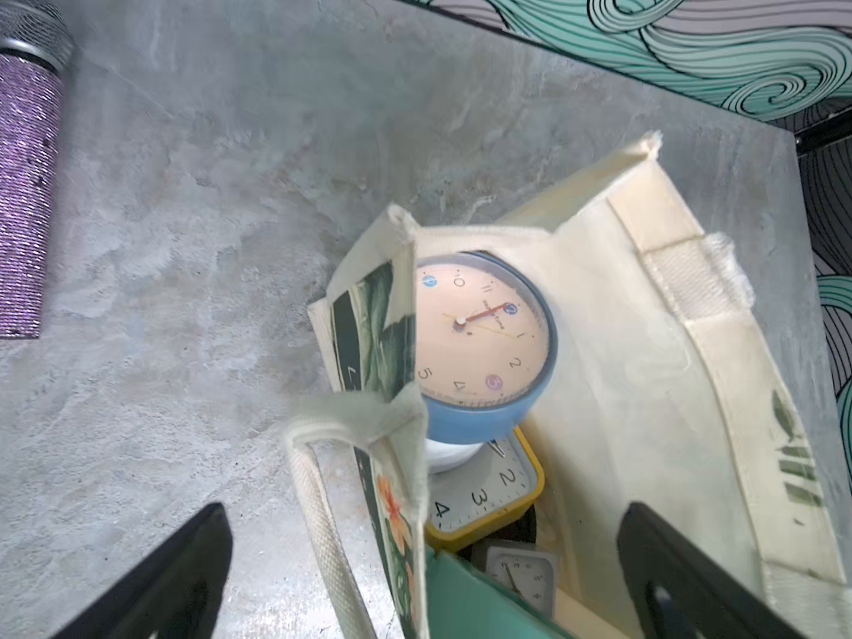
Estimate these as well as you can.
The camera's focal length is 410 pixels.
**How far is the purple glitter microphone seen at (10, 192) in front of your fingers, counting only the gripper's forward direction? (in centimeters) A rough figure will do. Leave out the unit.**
22

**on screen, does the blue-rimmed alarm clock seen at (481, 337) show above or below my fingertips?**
above

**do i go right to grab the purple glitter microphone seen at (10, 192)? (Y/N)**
N

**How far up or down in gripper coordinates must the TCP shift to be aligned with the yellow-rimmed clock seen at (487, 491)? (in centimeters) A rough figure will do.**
down by 17

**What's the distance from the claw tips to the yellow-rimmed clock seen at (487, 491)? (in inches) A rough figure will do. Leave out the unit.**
9

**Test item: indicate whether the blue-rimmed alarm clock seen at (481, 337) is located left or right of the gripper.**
right

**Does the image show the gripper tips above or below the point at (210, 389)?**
below

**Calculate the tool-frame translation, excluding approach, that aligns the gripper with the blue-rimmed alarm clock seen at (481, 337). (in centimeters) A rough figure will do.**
right by 3, down by 5

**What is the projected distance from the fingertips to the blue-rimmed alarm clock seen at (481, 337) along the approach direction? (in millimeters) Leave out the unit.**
147

